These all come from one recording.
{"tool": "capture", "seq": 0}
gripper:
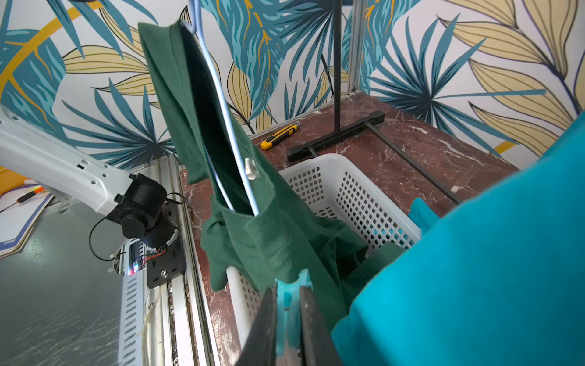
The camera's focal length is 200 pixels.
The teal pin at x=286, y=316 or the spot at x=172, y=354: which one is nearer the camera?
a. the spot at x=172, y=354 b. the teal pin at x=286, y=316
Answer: b
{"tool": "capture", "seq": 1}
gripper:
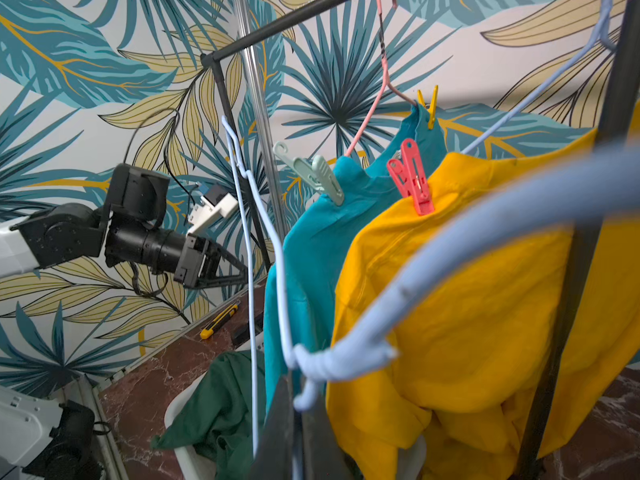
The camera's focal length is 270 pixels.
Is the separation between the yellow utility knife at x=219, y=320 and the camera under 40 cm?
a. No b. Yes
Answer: a
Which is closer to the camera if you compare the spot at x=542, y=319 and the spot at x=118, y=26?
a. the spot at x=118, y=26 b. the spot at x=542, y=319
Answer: b
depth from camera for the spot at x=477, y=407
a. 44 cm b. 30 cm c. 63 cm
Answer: b
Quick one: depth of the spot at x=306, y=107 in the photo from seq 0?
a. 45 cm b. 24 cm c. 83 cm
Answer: c
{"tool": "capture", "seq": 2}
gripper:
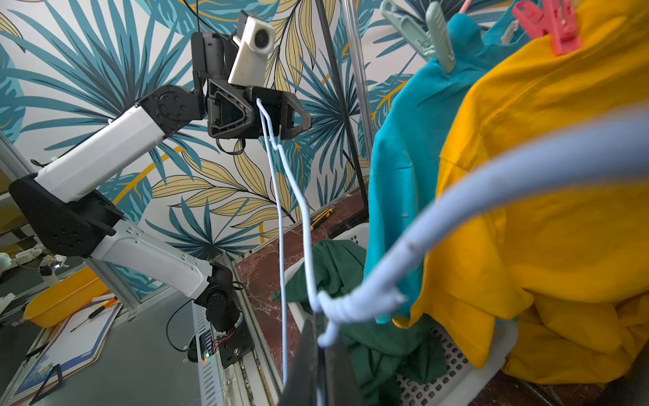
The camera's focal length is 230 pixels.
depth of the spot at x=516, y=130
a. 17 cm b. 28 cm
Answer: a
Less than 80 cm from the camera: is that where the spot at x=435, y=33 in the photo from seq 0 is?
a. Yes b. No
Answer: a
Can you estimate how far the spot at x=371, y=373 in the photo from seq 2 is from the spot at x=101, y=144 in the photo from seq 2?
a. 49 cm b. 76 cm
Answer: a
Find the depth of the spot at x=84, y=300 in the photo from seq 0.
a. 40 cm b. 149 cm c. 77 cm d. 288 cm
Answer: a
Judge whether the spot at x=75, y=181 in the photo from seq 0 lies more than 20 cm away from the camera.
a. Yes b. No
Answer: a
